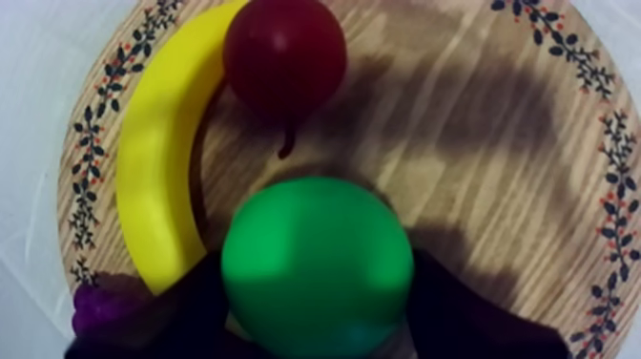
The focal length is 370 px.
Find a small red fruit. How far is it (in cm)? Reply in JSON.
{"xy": [284, 58], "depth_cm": 12.0}
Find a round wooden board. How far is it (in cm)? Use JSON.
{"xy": [476, 115], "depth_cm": 14.7}
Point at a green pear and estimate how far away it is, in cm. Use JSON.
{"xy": [318, 263], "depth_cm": 10.2}
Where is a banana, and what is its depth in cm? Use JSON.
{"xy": [153, 153], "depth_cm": 13.1}
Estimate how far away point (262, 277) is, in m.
0.102
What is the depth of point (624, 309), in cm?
12.6
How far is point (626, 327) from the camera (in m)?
0.125
